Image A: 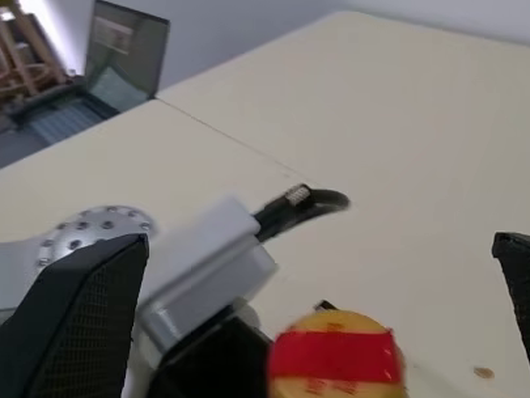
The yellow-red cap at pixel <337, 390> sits 4 in from the camera.
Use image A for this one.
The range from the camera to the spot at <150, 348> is 7 in.
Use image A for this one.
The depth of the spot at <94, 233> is 8 in.
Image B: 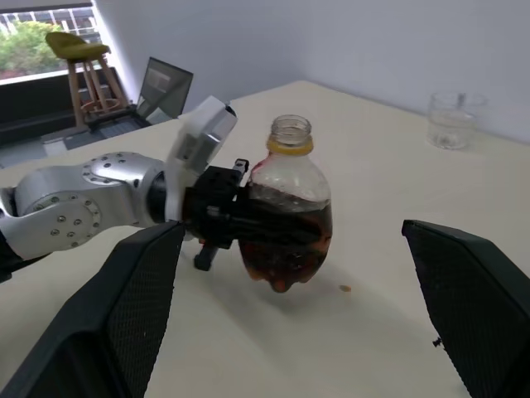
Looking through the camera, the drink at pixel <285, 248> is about 10 in away.
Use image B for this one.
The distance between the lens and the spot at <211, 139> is 8 in.
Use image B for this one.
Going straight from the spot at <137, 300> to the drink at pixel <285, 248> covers 7 in.
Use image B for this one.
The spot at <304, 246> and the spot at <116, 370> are 8 in apart.
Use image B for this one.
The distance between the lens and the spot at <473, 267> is 3 in.
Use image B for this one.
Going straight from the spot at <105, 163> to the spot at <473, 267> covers 10 in.
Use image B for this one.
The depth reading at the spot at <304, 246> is 10 in.
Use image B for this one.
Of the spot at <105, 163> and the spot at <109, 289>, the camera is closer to the spot at <109, 289>.
